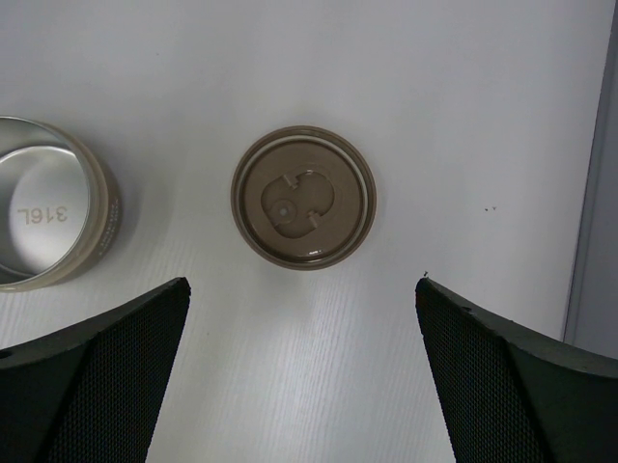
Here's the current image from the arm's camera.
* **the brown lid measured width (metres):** 0.115
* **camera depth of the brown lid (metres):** 0.308
